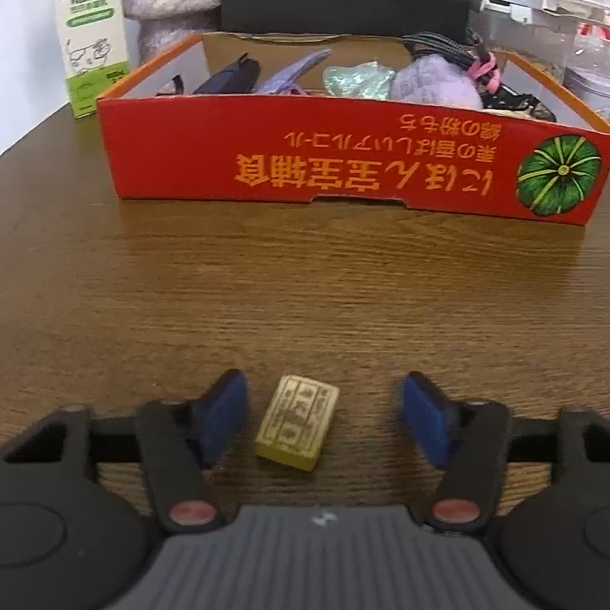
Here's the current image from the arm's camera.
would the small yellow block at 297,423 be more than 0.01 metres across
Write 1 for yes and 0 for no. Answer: 1
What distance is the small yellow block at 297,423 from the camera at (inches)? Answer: About 5.8 inches.
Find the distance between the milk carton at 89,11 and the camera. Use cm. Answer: About 35.6 centimetres.
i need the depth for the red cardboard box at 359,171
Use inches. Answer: About 10.2 inches.
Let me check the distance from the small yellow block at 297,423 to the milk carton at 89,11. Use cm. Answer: About 44.4 centimetres.
